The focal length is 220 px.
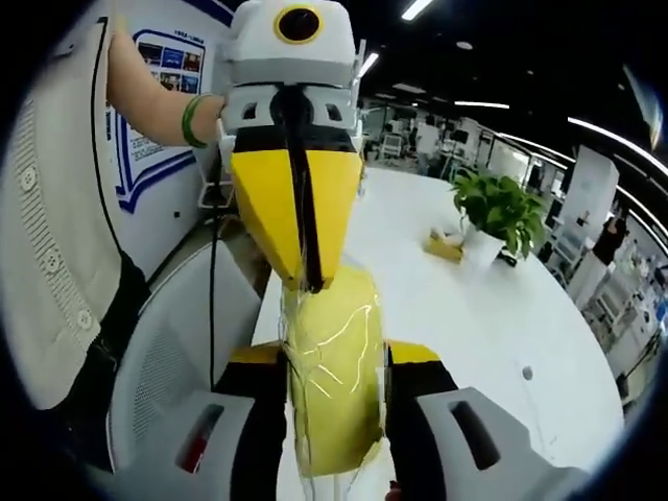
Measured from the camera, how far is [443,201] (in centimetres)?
121.2

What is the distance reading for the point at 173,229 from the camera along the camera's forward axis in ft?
5.018

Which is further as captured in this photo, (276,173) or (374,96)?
(374,96)

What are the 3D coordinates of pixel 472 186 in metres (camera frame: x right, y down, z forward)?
(0.445, -0.198, 0.595)

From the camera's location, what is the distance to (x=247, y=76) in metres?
0.098

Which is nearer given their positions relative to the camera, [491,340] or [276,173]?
[276,173]

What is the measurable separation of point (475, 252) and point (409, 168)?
4952mm

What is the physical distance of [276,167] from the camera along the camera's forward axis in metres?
0.073

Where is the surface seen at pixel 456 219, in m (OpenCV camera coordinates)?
(0.622, -0.141, 1.002)

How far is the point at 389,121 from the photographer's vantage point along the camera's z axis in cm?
491.6

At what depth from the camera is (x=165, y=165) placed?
1.237 meters

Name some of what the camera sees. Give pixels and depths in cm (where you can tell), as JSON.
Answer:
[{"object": "yellow silicone block", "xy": [332, 376]}, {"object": "potted plant", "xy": [497, 214], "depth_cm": 49.8}, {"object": "white table", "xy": [491, 313], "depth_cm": 47.3}]

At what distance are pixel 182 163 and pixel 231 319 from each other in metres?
1.750

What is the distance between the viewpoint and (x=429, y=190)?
1.388 m

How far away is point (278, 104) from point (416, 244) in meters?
0.706

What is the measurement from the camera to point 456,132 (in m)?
4.473

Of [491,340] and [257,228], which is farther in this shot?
[491,340]

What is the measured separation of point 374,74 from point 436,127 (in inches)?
81.43
